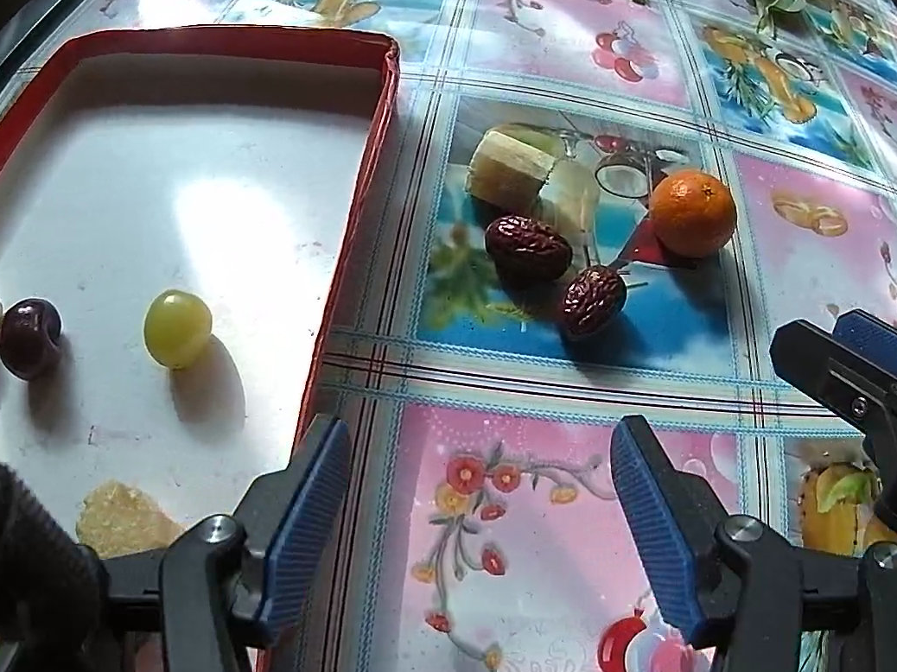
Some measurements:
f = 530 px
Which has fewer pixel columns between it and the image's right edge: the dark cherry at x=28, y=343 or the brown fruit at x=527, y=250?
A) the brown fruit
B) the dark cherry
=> A)
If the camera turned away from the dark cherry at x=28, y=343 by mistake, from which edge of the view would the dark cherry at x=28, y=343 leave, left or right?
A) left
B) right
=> A)
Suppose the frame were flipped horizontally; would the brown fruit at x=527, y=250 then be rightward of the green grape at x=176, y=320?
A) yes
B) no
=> B)
